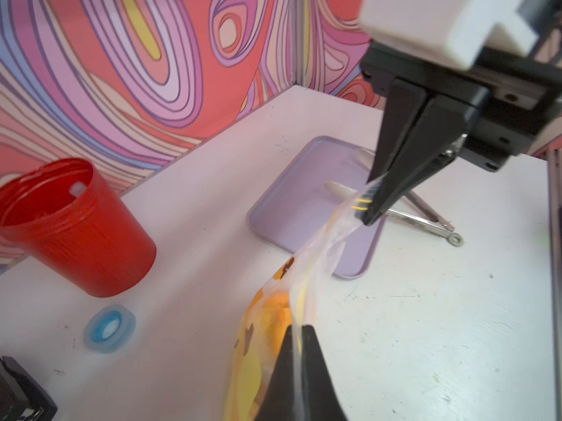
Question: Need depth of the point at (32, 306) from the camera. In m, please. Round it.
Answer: 0.36 meters, roughly.

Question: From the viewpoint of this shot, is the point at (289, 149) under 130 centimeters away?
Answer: yes

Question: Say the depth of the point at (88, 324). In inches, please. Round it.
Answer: I'd estimate 13 inches.

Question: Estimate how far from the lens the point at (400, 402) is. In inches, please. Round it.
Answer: I'd say 10 inches.

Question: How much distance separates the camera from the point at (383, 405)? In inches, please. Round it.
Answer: Close to 10 inches.

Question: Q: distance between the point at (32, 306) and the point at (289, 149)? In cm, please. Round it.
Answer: Close to 50 centimeters.

